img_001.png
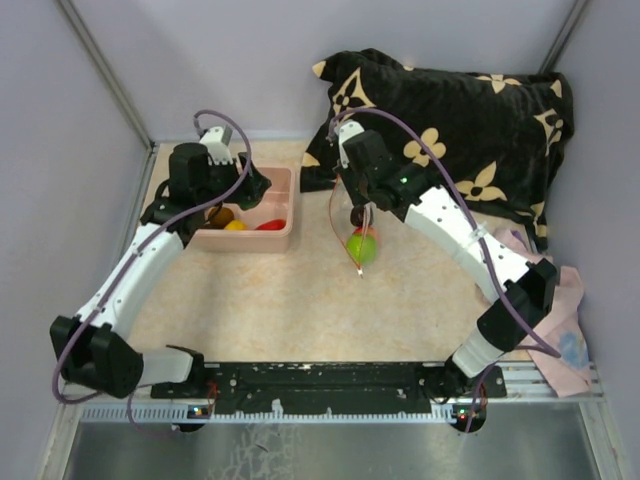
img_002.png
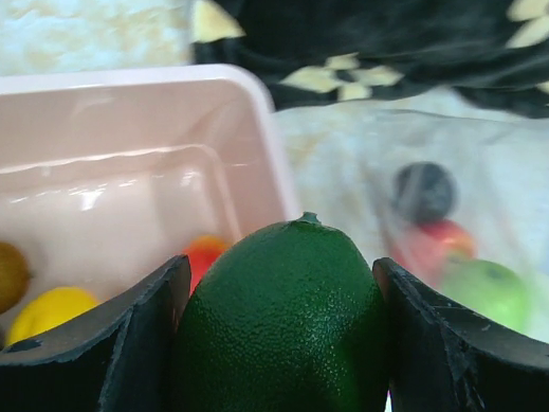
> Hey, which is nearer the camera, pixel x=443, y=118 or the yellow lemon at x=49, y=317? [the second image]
The yellow lemon at x=49, y=317
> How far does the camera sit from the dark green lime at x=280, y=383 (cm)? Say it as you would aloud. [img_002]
Nine centimetres
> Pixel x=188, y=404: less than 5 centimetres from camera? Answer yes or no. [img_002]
No
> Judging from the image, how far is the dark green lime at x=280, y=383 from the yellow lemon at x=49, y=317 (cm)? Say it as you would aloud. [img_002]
Twenty-five centimetres
